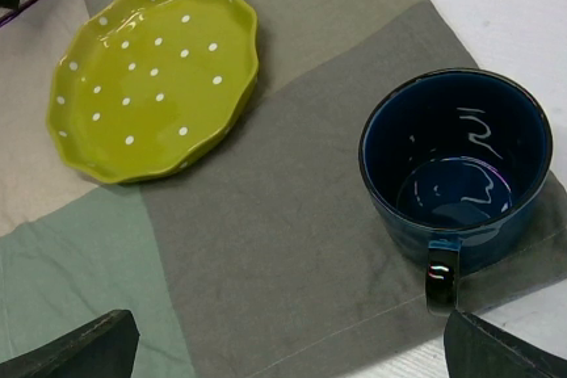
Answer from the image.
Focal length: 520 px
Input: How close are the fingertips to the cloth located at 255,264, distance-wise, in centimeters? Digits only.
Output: 20.0
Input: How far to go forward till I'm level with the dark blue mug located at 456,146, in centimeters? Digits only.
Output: 17.0
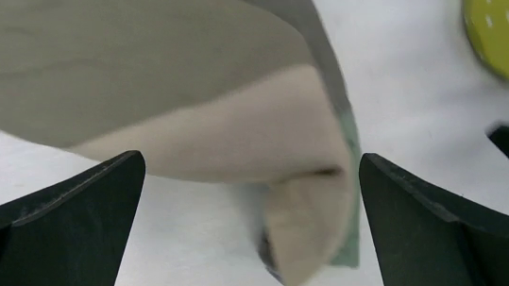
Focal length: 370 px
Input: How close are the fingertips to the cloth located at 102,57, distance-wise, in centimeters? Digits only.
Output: 23.1
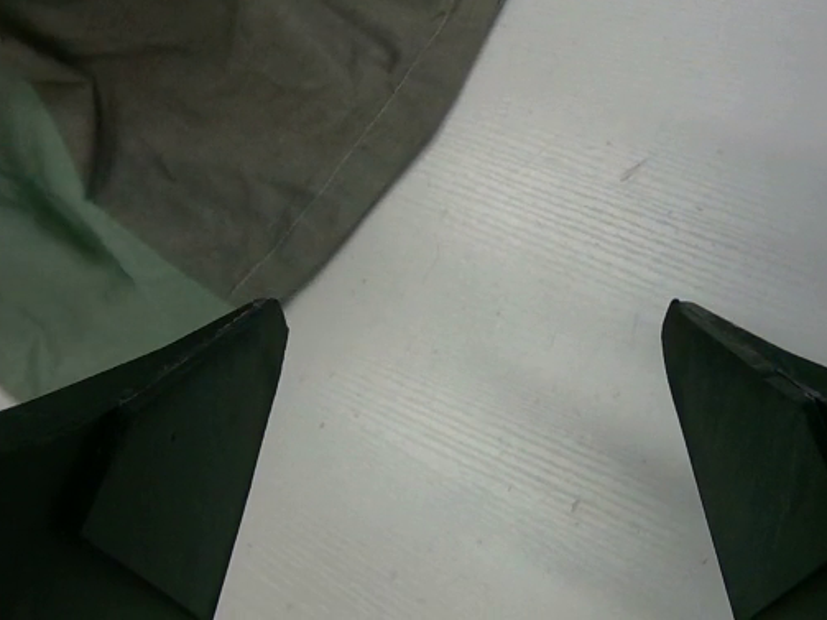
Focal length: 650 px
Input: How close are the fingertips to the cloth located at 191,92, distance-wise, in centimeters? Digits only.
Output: 28.8
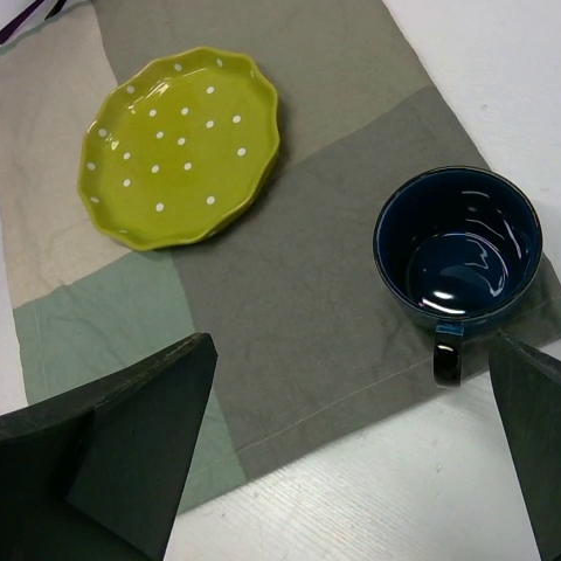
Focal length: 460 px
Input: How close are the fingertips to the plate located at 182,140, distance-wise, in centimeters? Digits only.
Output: 33.5
